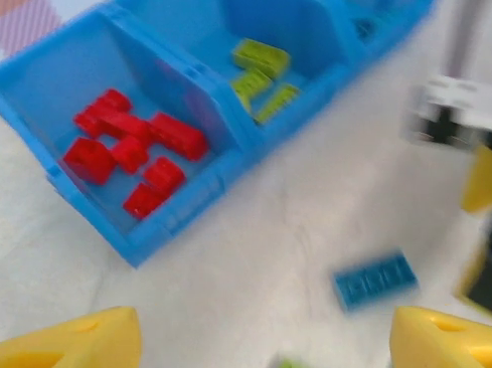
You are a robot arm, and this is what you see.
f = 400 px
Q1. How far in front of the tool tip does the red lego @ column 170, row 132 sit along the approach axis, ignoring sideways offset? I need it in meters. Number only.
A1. 0.336

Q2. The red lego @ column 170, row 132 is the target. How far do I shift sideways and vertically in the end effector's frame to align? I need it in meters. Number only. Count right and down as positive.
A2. [-0.098, 0.069]

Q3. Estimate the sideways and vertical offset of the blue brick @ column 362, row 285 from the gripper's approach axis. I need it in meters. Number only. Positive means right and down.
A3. [0.084, 0.153]

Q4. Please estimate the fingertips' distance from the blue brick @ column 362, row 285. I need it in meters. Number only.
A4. 0.258

